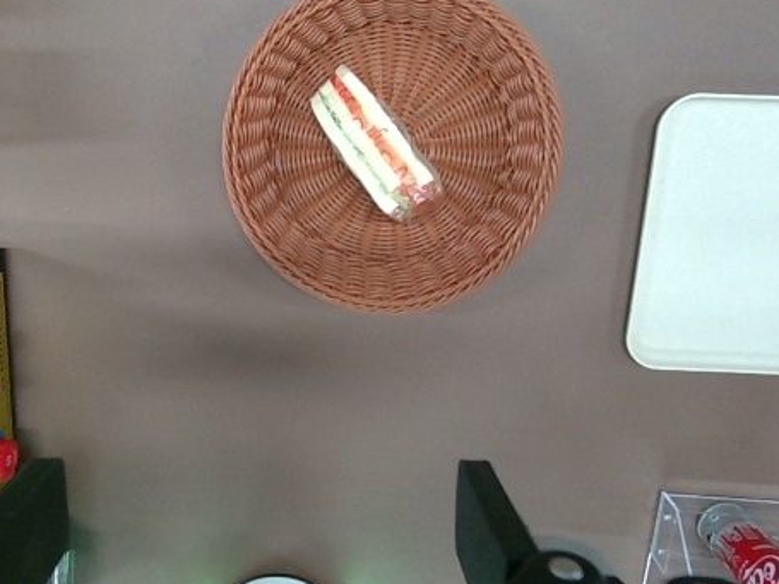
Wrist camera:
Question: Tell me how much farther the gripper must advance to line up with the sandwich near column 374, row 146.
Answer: Approx. 38.5 cm.

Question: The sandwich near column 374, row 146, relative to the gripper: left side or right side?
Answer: Right.

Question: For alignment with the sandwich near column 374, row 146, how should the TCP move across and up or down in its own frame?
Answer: Right: 6.0 cm / up: 7.8 cm.

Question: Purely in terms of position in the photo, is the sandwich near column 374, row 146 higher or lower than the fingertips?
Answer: Higher.

